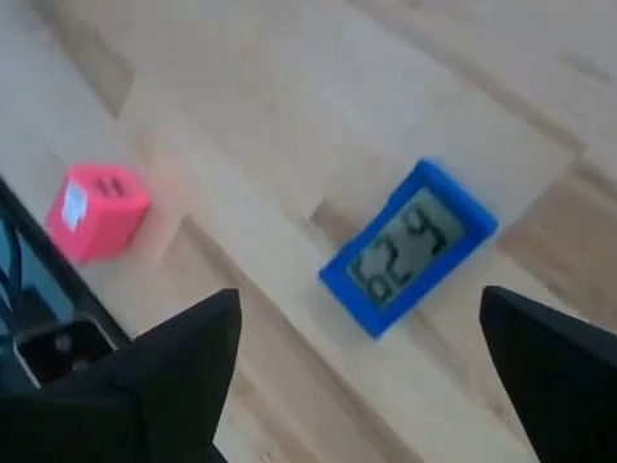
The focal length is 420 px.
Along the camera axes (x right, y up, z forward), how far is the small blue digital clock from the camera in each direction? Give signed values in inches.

(1.4, 0.1, 5.8)

